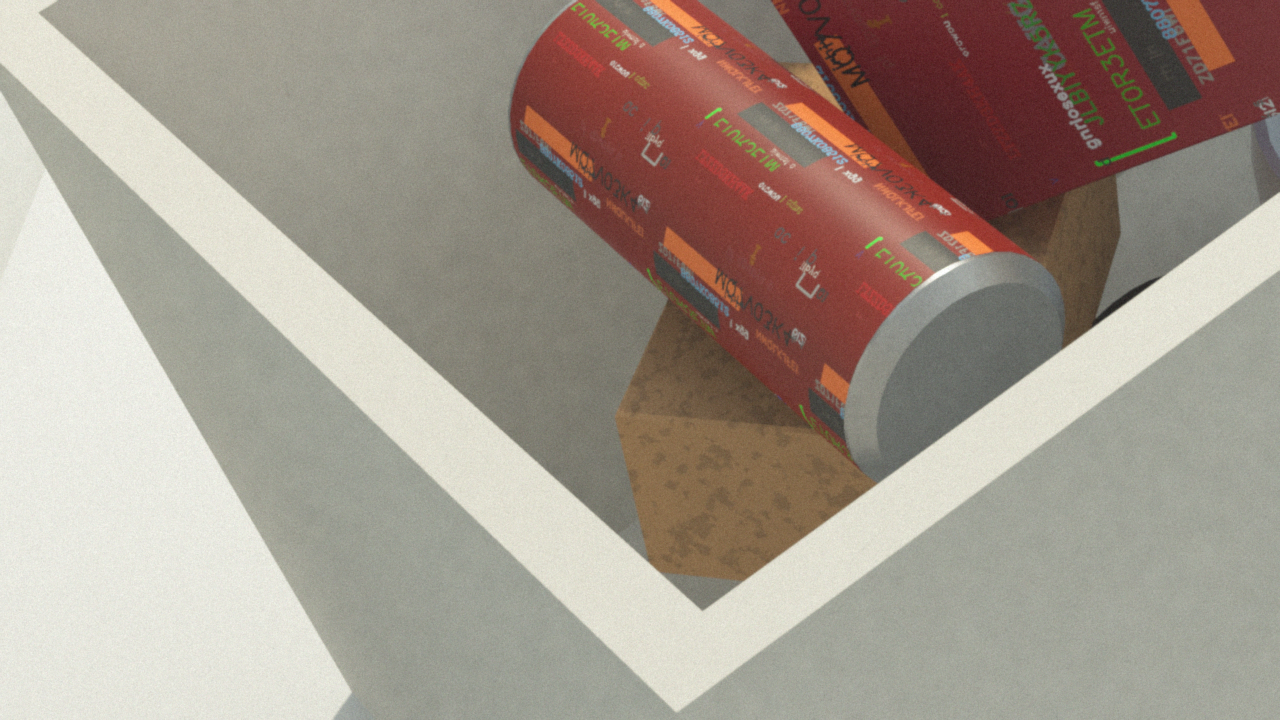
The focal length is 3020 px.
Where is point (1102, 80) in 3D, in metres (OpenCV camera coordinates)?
(0.094, -0.057, 0.616)

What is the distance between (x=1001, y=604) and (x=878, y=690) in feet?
0.08

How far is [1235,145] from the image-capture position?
32.68 inches

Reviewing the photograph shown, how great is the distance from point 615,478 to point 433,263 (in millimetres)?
91

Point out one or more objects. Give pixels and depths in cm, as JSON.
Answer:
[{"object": "can", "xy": [781, 225], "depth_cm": 59.1}]

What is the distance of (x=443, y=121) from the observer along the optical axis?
0.71 metres

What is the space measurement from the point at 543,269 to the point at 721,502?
0.12m

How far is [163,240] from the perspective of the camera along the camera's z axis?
588 mm

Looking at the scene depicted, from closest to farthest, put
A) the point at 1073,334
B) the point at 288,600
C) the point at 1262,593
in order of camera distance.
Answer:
the point at 1262,593
the point at 1073,334
the point at 288,600

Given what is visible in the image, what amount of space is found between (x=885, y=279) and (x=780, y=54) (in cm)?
19.7

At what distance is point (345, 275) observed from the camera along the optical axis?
0.72 meters

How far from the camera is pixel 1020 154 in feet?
2.08

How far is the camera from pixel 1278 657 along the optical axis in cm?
49.4

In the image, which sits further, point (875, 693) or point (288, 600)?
point (288, 600)

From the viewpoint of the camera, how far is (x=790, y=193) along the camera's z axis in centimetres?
59.4

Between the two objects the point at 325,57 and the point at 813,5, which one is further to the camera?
the point at 325,57

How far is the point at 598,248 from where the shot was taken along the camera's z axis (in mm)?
754

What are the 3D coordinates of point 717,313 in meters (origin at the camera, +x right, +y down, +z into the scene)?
(0.016, -0.009, 0.605)
